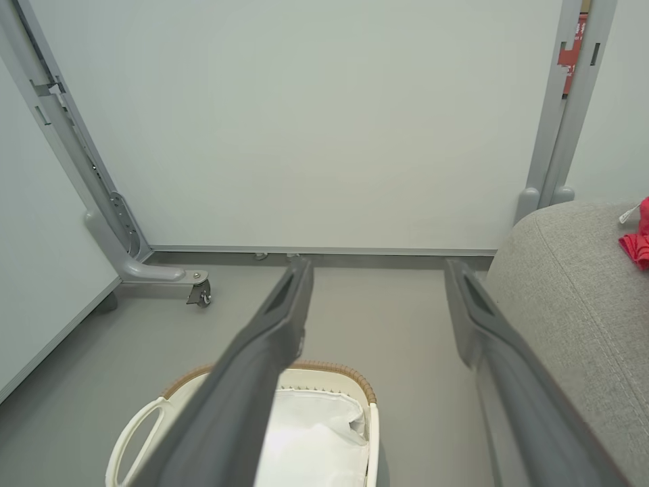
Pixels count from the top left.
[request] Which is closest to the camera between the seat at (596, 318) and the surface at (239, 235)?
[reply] the seat at (596, 318)
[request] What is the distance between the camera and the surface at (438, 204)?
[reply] 70.5 centimeters
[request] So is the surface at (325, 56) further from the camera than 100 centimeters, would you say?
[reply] nope
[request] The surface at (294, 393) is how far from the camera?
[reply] 50.1 centimeters
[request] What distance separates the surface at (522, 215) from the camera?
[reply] 66.1 centimeters
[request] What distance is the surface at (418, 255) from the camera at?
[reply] 79.2 centimeters
